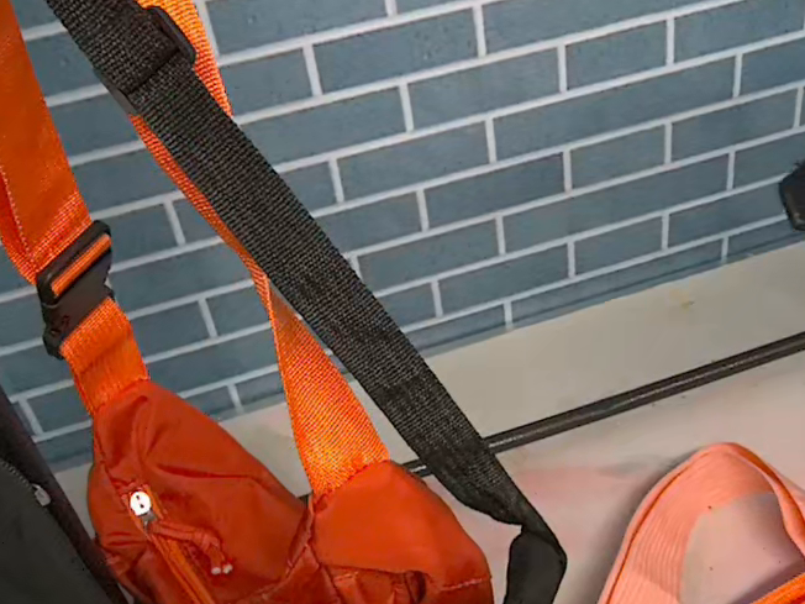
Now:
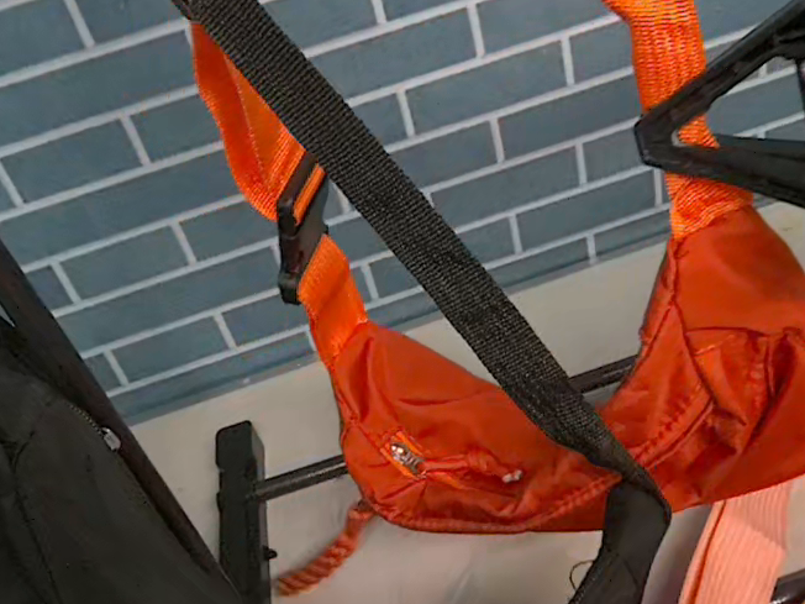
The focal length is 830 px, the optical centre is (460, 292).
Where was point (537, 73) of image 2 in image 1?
[462, 150]
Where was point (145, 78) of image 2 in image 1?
[81, 133]
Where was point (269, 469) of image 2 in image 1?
hidden
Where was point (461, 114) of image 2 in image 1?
[389, 184]
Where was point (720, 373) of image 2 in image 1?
moved
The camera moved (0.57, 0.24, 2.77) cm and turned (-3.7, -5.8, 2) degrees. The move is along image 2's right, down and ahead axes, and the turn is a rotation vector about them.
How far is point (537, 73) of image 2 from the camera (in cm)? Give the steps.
In image 1: (462, 150)
Lens distortion: small, but non-square pixels can throw off triangulation
Estimated depth ≈ 60.9 cm
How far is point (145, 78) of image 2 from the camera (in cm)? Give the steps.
In image 1: (81, 133)
Lens distortion: small, but non-square pixels can throw off triangulation
Estimated depth ≈ 53.3 cm
